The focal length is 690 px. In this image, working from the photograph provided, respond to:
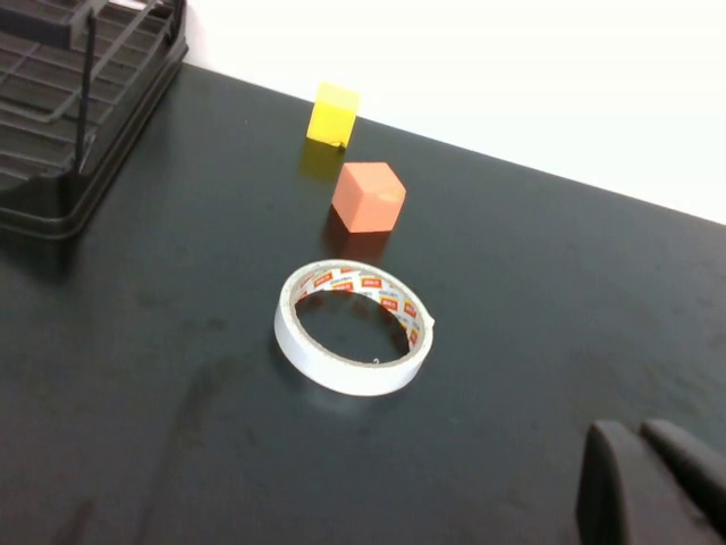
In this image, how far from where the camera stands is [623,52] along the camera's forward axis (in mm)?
637

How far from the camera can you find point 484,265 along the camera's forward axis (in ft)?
1.76

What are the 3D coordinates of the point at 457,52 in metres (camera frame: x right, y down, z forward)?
(0.089, -0.217, 0.640)

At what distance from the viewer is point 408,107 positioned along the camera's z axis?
2.209ft

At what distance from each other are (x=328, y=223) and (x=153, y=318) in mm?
164

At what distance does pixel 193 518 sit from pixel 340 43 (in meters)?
0.46

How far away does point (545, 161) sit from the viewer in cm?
70.8

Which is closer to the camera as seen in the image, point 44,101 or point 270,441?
point 270,441

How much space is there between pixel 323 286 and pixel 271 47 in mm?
298

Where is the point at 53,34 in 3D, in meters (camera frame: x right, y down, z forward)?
(-0.147, -0.121, 0.332)

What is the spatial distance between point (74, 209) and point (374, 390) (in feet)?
0.69

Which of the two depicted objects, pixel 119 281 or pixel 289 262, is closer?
pixel 119 281

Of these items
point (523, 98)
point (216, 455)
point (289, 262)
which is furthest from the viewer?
point (523, 98)

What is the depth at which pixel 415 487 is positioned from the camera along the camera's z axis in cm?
36.6

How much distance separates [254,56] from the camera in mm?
644

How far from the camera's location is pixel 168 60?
578 millimetres

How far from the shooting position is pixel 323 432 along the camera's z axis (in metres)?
0.37

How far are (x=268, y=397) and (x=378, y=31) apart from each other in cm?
39.2

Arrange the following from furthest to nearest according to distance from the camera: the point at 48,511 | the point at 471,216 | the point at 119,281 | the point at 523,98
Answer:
1. the point at 523,98
2. the point at 471,216
3. the point at 119,281
4. the point at 48,511

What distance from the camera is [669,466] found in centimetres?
9.8

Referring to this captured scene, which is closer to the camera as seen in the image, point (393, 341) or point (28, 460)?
point (28, 460)

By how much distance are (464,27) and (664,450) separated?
1.919ft

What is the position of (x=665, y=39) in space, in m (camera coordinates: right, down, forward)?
(0.276, -0.225, 0.630)
